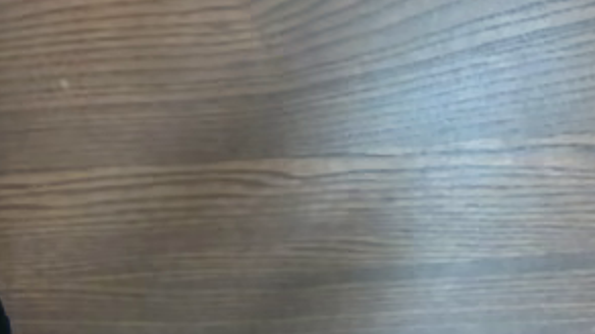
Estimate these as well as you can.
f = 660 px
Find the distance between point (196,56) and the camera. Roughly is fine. The depth is 0.42m.
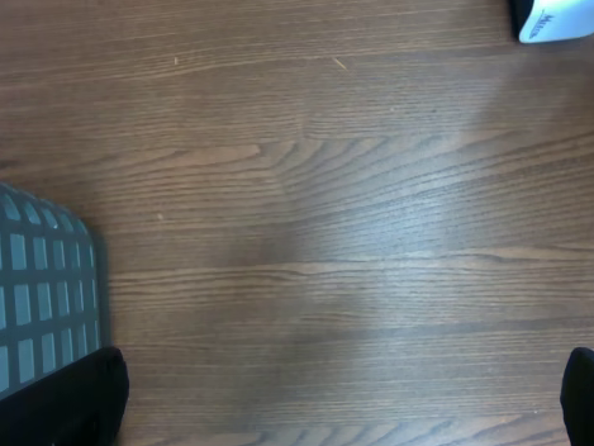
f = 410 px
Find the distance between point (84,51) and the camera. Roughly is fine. The depth is 0.46m.
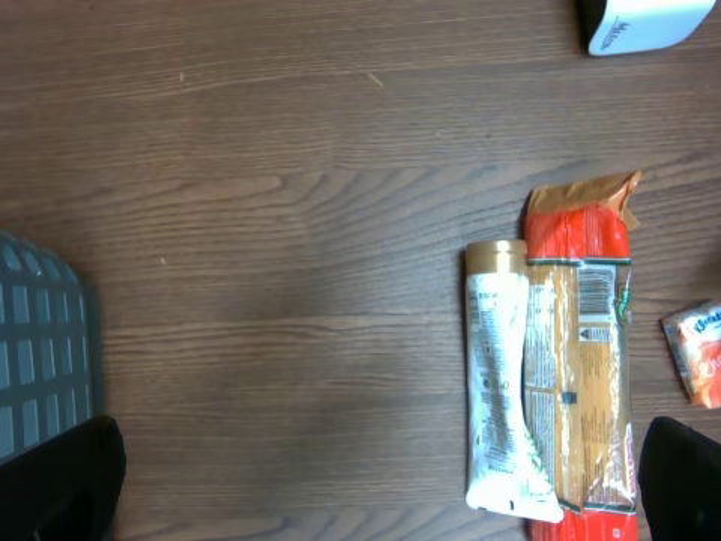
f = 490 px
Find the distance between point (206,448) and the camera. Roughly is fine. The depth is 0.41m.
